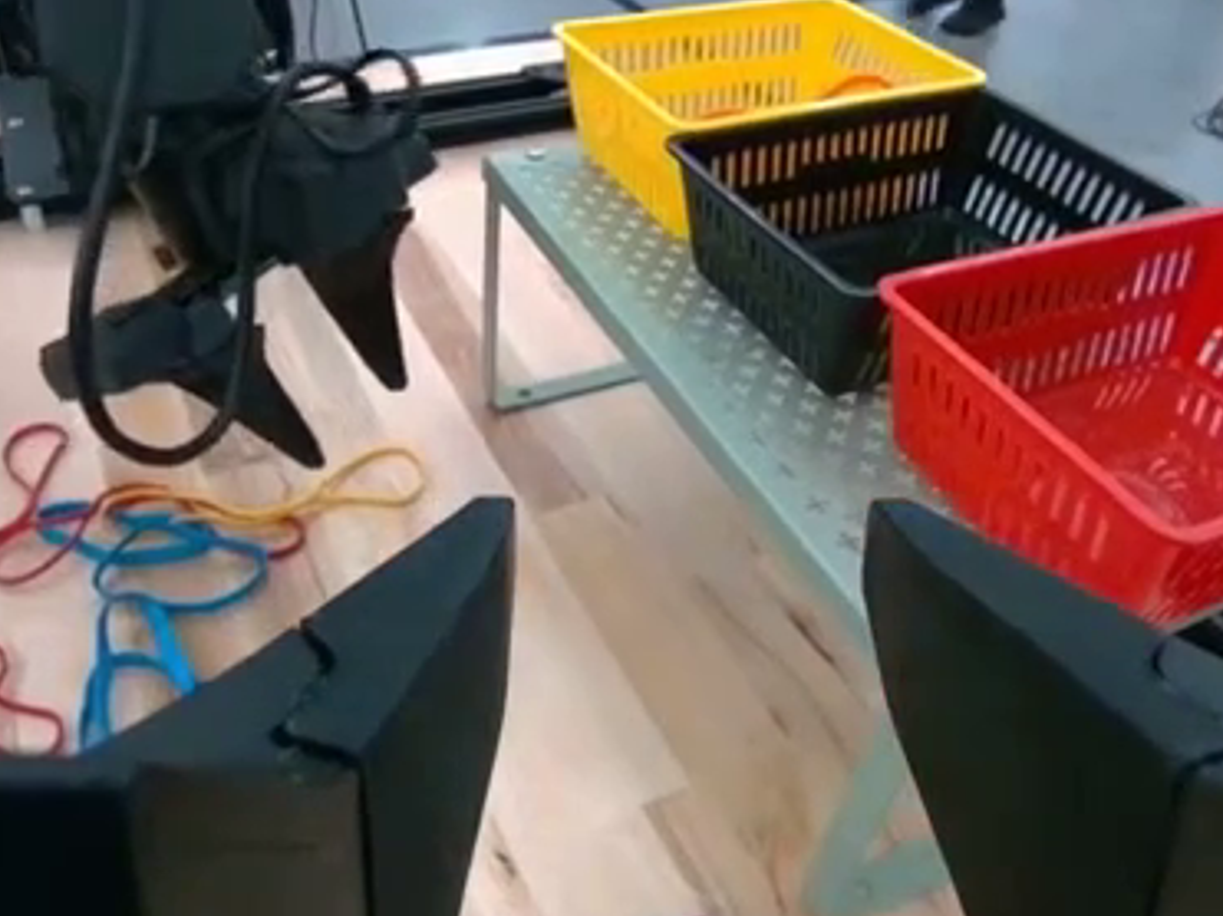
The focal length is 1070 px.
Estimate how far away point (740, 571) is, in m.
0.478
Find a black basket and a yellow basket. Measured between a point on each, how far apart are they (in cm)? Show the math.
Black basket: pixel (858, 192), depth ≈ 43.5 cm
Yellow basket: pixel (690, 70), depth ≈ 50.0 cm
Gap across the image ≈ 9.2 cm
Depth gap = 50.0 − 43.5 = 6.5 cm
Distance = √(gap across the image² + depth gap²) = √(9.2² + 6.5²) = 11.3 cm
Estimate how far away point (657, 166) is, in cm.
41.5
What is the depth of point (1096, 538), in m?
0.254
